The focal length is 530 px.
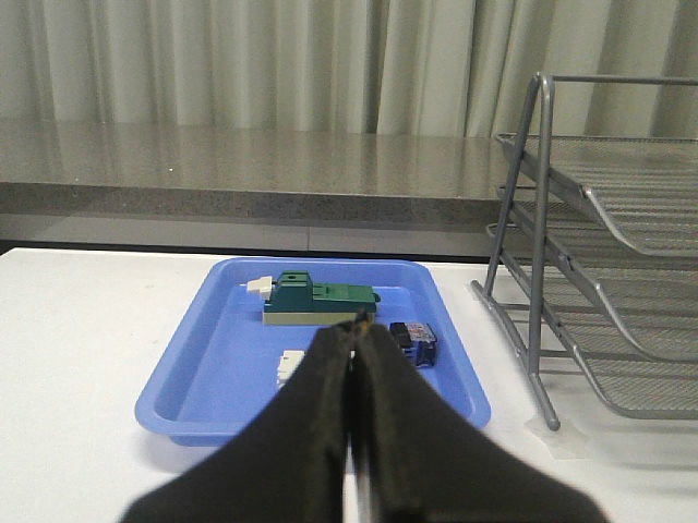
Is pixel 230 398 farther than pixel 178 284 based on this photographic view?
No

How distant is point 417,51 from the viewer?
125.5cm

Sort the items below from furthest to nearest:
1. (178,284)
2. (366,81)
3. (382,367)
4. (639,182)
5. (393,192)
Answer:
1. (366,81)
2. (393,192)
3. (178,284)
4. (639,182)
5. (382,367)

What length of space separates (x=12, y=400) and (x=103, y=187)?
1.181 ft

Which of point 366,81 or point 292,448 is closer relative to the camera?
point 292,448

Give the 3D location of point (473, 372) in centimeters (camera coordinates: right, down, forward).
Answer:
(10.4, 11.3, 44.9)

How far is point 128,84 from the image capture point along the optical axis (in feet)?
4.196

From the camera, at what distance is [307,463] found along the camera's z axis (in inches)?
2.65

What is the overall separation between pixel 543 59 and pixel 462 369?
1054mm

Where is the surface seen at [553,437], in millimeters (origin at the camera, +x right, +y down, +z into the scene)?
(158, 156, 419)

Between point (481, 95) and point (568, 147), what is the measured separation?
62.7 centimetres

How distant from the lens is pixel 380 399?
8.4 cm

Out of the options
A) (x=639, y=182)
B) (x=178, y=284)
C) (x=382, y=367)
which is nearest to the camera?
(x=382, y=367)

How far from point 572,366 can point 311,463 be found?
1.651ft

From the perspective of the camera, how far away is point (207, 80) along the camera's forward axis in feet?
4.245

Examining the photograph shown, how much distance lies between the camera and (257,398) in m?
0.452

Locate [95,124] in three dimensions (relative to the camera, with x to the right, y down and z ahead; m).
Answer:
(-0.594, -0.263, 1.258)

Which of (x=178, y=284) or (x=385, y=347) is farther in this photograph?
(x=178, y=284)

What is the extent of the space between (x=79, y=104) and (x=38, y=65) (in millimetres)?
125

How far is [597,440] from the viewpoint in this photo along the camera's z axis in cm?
41.5

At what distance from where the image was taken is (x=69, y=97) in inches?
50.16

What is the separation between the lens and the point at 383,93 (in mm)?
1263

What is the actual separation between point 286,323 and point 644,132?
1103 millimetres
